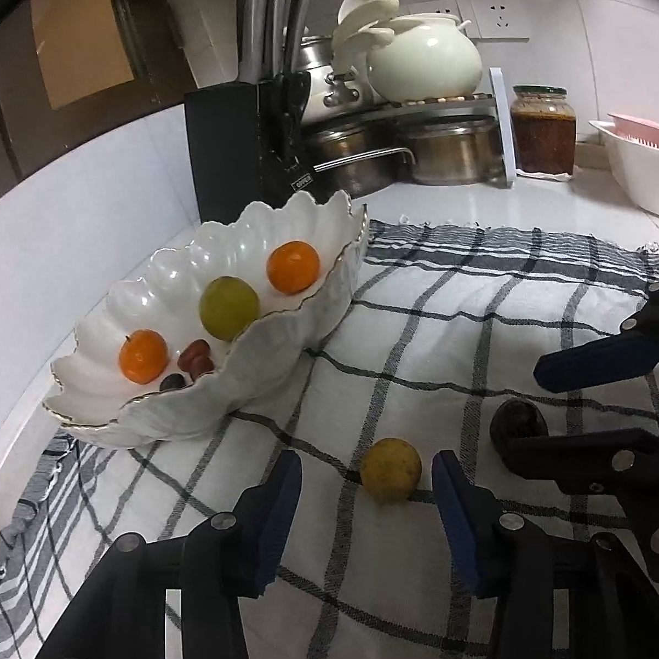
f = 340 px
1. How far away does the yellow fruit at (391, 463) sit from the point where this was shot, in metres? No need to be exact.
0.13 m
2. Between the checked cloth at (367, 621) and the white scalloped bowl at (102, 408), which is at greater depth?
the white scalloped bowl
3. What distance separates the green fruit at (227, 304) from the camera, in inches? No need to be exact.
9 in
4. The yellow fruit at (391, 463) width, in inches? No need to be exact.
1 in
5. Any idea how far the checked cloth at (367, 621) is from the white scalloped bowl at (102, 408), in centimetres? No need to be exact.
23 cm
